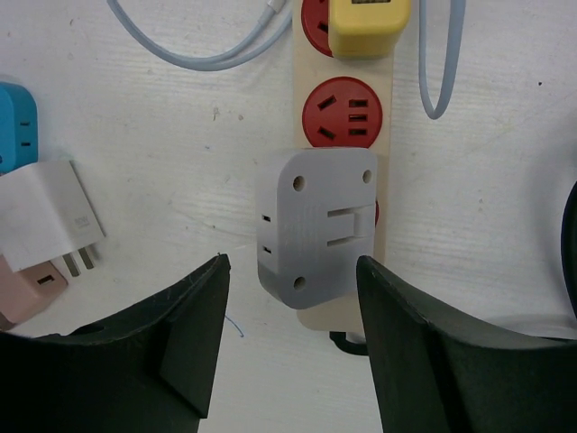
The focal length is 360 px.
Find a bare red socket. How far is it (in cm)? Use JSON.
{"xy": [350, 112], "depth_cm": 16.0}
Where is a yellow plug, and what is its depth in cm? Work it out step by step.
Pixel: (365, 20)
Edge pixels: (328, 29), (403, 29)
Size in pixels = 403 - 328 = 75 px
Real size ≈ 2.5 cm
Depth = focal length · real size / size in pixels = 360 · 2.5 / 75 = 12.0 cm
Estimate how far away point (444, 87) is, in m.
0.180
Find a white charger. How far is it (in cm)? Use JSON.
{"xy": [50, 216], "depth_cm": 20.4}
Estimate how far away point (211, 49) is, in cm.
19.5
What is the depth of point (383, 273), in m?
0.119
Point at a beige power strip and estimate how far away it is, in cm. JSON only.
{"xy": [343, 316], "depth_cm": 18.7}
